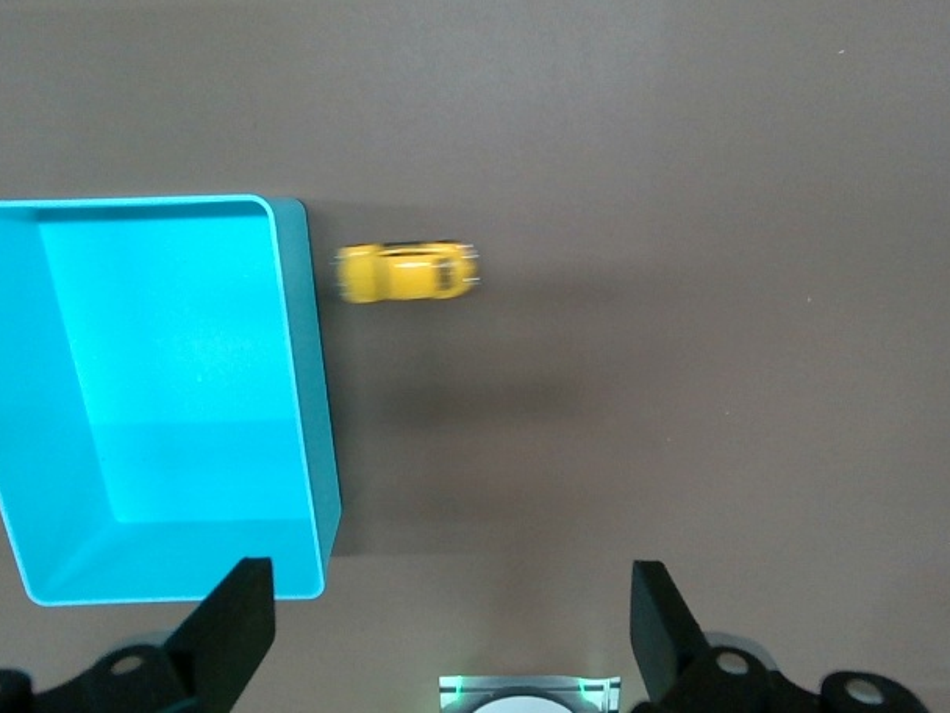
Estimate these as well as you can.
**I need to center on the yellow beetle car. Shift left or right?
(A) right (B) left**
(B) left

**Along the gripper's pointing direction, how far is the fingertip plane from the yellow beetle car?
(A) 126.5 in (B) 58.0 in (C) 12.2 in (D) 26.6 in**
(C) 12.2 in

**Am I supposed to move up or down in my camera frame to point at the yellow beetle car?
(A) up (B) down**
(A) up

